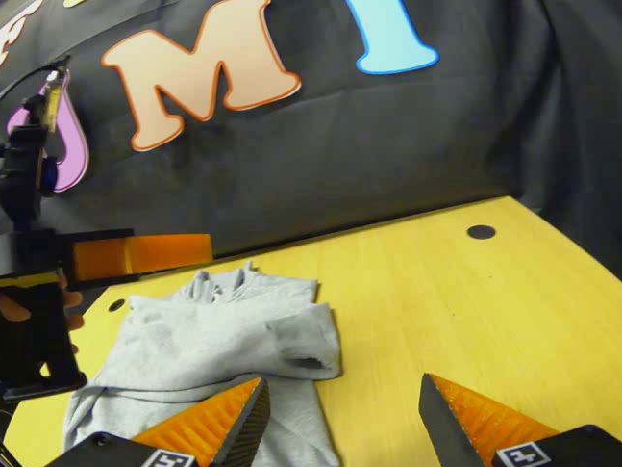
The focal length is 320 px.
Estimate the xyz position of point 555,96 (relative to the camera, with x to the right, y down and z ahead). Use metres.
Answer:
(0.647, -0.448, 0.569)

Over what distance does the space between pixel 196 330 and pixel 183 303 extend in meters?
0.085

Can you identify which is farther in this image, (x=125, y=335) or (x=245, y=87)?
(x=245, y=87)

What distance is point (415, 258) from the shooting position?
0.498 m

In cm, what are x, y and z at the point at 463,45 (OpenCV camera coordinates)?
(33.7, -51.0, 53.3)

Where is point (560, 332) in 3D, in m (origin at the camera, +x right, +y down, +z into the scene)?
(0.298, 0.130, 0.263)

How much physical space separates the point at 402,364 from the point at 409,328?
61 mm

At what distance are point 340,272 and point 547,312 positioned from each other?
1.101ft

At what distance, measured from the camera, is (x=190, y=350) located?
397 mm

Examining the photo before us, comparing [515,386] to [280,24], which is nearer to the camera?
[515,386]

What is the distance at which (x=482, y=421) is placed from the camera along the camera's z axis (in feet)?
0.271

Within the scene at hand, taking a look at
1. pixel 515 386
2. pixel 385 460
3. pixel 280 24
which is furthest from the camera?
pixel 280 24

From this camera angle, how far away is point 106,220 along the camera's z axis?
24.97 inches

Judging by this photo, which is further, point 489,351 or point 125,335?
point 125,335

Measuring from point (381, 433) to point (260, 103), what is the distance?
2.103 ft

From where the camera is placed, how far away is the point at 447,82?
56.7cm

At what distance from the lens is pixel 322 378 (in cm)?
30.5

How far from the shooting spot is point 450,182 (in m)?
0.649

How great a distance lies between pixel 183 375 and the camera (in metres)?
0.344

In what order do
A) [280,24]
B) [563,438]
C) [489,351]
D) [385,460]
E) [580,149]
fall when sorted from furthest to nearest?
[580,149]
[280,24]
[489,351]
[385,460]
[563,438]

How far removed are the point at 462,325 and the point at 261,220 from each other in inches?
18.74

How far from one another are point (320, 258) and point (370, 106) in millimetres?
370

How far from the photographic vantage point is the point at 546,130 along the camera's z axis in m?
0.605
